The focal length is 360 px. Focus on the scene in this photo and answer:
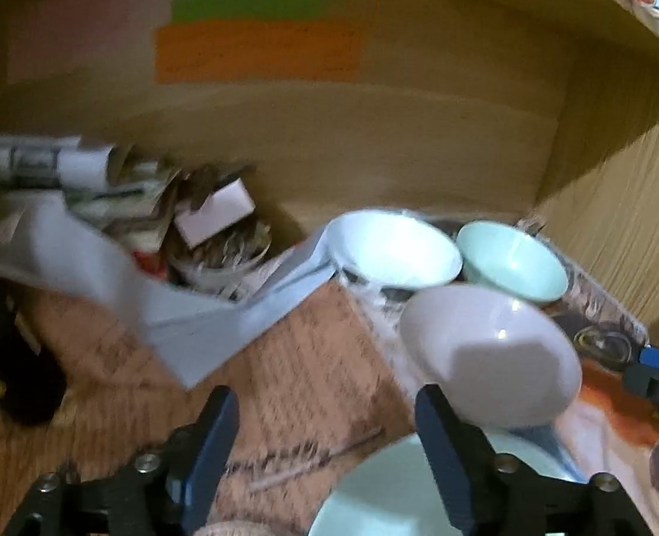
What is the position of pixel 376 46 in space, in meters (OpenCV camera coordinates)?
(0.048, -0.225, 0.319)

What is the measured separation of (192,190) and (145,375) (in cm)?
17.1

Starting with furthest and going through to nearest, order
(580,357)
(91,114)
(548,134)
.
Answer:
(548,134) > (580,357) > (91,114)

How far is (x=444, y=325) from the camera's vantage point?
0.999ft

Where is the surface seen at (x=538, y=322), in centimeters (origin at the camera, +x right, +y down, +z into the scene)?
(18.8, 4.5, 28.6)

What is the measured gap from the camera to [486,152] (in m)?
0.413

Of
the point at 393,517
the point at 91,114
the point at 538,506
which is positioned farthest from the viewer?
the point at 91,114

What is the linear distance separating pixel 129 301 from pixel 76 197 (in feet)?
0.315

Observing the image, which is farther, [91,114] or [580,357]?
[580,357]

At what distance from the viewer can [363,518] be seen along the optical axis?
0.545ft

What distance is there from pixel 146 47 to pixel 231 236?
0.214 metres

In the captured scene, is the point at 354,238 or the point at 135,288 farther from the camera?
the point at 354,238

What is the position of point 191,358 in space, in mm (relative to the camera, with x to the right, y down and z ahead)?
(-113, 73, 277)

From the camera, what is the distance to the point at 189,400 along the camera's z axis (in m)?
0.249

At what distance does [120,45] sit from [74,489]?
1.194ft

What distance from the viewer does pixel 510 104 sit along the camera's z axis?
379mm

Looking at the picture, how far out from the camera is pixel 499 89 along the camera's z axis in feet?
1.197

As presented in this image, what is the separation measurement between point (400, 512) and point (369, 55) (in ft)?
1.269

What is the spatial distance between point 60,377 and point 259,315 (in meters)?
0.189

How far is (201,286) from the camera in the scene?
32.0 centimetres

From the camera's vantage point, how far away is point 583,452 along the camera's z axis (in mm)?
225

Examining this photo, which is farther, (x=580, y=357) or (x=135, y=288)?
(x=580, y=357)

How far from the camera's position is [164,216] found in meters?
0.283
